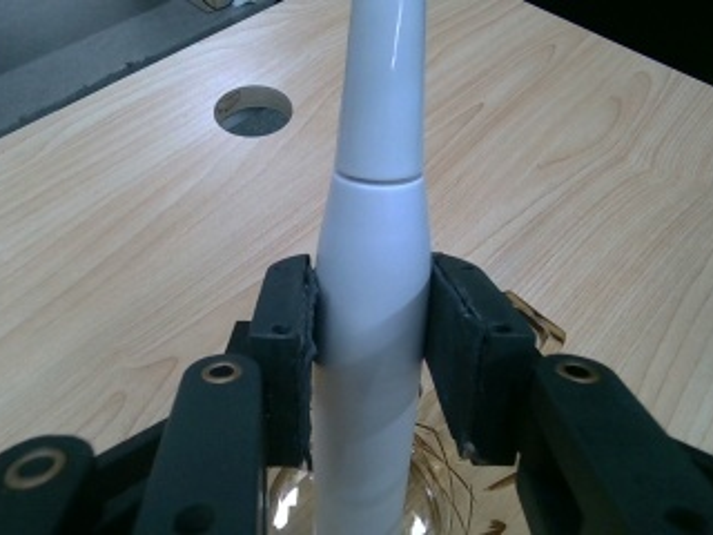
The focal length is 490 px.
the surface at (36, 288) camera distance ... 21.8 cm
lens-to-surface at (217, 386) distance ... 6.6 cm
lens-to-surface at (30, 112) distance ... 111.5 cm
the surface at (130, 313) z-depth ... 21.6 cm
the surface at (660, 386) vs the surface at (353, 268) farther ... the surface at (660, 386)
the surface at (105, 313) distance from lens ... 21.5 cm
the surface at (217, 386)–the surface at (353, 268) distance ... 3.3 cm
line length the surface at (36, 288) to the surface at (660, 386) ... 28.8 cm
